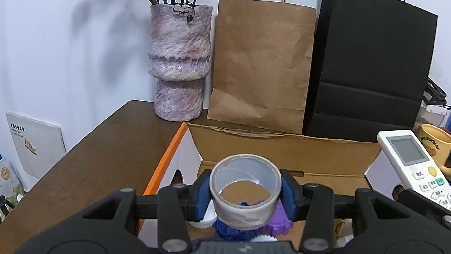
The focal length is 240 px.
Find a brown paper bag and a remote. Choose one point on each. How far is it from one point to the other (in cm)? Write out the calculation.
Brown paper bag: at (263, 40), depth: about 46.8 cm
Remote: at (417, 171), depth: about 14.1 cm
Gap in the image plane: about 21.2 cm
Depth gap = 46.8 - 14.1 = 32.7 cm
Total distance = sqrt(gap in the image plane^2 + depth gap^2) = sqrt(21.2^2 + 32.7^2) = 39.0 cm
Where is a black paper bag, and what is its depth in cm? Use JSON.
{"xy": [374, 41], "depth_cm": 40.3}
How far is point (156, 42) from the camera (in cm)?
42.0
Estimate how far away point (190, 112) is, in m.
0.498
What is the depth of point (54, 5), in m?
0.501
